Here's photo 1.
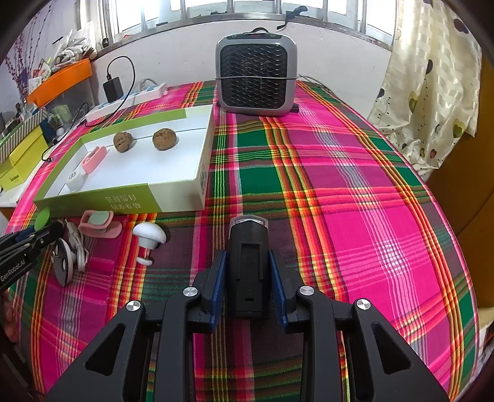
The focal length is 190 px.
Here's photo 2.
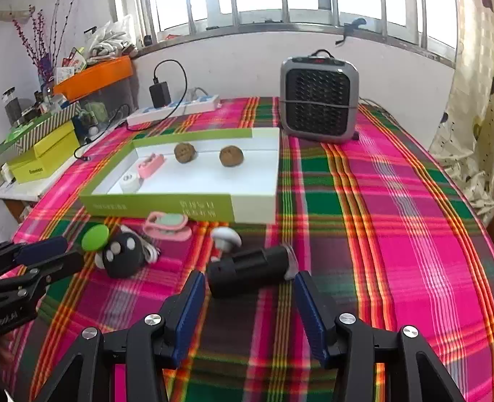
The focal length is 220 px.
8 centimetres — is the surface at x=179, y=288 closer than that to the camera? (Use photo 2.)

Nope

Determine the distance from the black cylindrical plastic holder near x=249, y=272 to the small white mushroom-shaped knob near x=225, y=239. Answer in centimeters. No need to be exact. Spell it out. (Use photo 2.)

Four centimetres

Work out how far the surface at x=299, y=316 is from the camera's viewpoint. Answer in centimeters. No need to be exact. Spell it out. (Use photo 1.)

Seven centimetres

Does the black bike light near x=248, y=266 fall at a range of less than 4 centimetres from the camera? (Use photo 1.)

Nope

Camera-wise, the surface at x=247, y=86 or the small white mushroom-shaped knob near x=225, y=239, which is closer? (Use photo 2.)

The small white mushroom-shaped knob near x=225, y=239

